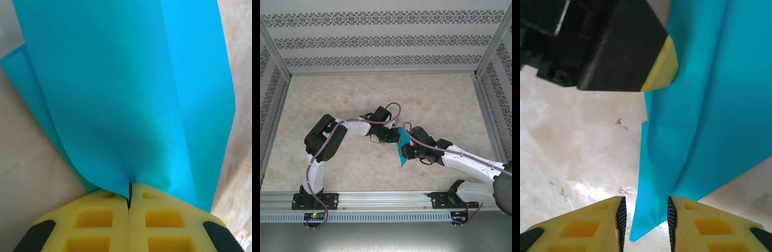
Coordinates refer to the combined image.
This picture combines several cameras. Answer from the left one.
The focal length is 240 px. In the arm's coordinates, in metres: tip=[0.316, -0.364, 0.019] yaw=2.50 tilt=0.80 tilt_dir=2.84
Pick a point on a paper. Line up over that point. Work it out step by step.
Paper: at (119, 83)
Spot straight below the gripper: (123, 192)
Offset right in the picture ≈ -0.011 m
Offset up in the picture ≈ 0.046 m
Picture right, in the arm's axes = (cos(yaw), sin(yaw)) = (cos(2.50), sin(2.50)) = (-0.801, 0.598)
Picture up, in the arm's axes = (-sin(yaw), cos(yaw)) = (-0.598, -0.801)
Move = offset right × picture right + offset up × picture up = -0.011 × (-0.801, 0.598) + 0.046 × (-0.598, -0.801) = (-0.019, -0.043) m
New position = tip + move = (0.316, -0.364) + (-0.019, -0.043) = (0.297, -0.407) m
Length of the move = √((-0.019)² + (-0.043)²) = 0.047 m
Lined up to begin with (within 0.02 m)? 0.047 ≥ 0.02, so no
